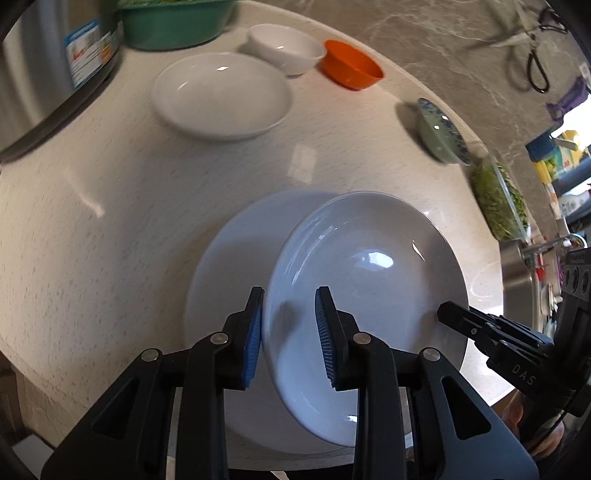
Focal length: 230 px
(1) If I'm looking through this camera, how far away is pixel 464,273 in centimetres?
Solution: Around 28.7 cm
(2) Work out how far the orange bowl at pixel 350,68 is from the blue-patterned bowl at pixel 442,130. Answer in centimetres.
Solution: Around 23.1 cm
(3) Of the two, pixel 144,219 and the blue-patterned bowl at pixel 442,130, which one is farther back?
Solution: The blue-patterned bowl at pixel 442,130
